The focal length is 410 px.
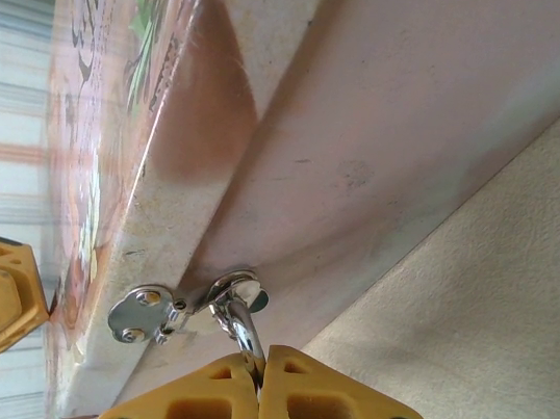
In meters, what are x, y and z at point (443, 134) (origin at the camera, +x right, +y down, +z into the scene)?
(0.031, -0.014, 0.081)

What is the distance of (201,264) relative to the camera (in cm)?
8.5

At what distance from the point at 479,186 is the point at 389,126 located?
4.5cm

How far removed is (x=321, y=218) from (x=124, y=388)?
85 millimetres

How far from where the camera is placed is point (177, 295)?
0.09m

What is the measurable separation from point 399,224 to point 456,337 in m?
0.04

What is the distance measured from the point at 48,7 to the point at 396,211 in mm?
859

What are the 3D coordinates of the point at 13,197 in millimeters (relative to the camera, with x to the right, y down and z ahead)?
(-452, -21, 669)

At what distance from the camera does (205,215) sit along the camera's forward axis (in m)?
0.07

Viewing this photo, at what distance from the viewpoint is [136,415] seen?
63mm

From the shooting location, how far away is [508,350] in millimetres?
98

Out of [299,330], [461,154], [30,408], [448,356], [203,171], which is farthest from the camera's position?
[30,408]

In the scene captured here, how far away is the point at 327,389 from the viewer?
0.07 meters

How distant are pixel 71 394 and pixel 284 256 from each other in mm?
79

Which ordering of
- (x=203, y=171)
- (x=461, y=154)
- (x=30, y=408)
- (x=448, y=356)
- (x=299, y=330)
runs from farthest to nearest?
(x=30, y=408), (x=299, y=330), (x=448, y=356), (x=461, y=154), (x=203, y=171)

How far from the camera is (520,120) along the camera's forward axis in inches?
3.41

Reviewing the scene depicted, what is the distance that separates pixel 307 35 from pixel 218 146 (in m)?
0.02

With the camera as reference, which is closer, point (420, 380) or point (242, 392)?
point (242, 392)

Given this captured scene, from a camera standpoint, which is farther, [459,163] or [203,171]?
[459,163]

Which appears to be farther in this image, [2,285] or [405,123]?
[2,285]

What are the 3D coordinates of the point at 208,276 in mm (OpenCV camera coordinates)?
(-16, 15, 89)

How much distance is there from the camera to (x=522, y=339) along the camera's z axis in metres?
0.10

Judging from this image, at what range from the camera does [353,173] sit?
0.08m
